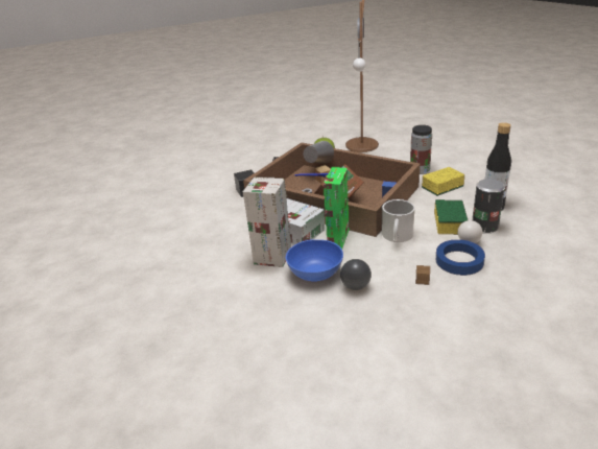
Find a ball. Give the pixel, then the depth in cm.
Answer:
(470, 232), 114.5 cm

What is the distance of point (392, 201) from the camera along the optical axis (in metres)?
1.23

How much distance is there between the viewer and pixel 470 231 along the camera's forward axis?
114.6 cm

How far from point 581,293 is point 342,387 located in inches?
21.47

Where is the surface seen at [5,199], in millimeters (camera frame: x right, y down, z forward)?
(-876, -74, 1563)

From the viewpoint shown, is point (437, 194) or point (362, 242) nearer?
point (362, 242)

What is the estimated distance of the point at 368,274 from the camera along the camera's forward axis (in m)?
1.04

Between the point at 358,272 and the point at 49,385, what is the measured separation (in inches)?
23.62

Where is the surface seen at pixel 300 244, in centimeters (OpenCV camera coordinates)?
(0.3, 4.7, 115.2)

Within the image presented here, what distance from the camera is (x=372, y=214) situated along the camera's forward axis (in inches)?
47.64

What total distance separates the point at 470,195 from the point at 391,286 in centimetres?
47.3

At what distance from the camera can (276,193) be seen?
1066mm

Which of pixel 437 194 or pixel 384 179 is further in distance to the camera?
pixel 384 179

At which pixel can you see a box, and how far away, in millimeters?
[267, 220], 1101 millimeters

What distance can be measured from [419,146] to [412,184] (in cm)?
14.6

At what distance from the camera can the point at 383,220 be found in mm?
1212

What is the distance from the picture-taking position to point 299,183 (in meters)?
1.52

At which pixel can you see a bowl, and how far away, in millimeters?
(314,259), 1160 millimeters

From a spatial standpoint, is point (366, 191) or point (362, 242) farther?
point (366, 191)

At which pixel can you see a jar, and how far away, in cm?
(422, 146), 146.7 cm

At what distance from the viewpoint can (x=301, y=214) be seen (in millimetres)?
1238
